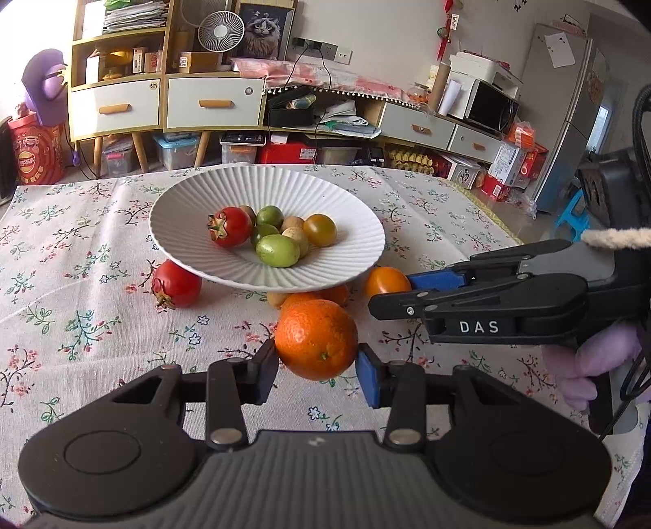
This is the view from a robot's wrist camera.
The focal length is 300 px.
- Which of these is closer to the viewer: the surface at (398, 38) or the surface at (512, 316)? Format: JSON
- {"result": "surface at (512, 316)"}
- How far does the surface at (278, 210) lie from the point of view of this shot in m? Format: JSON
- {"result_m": 0.291}
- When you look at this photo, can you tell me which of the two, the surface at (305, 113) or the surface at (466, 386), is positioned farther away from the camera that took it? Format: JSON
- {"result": "surface at (305, 113)"}
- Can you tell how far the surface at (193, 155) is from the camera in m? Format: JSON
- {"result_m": 1.101}
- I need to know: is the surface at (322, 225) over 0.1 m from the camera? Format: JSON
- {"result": true}
